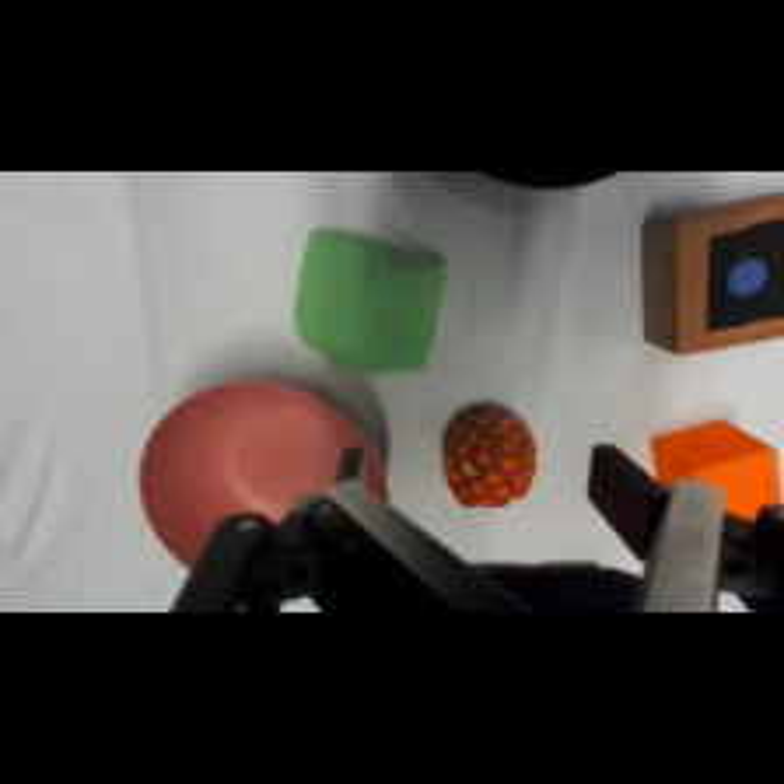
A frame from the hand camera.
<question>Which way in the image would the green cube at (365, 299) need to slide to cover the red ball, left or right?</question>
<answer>right</answer>
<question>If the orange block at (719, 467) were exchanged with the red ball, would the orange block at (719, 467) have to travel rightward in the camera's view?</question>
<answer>no</answer>
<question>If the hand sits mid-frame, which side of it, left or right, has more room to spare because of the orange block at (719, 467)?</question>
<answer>left</answer>
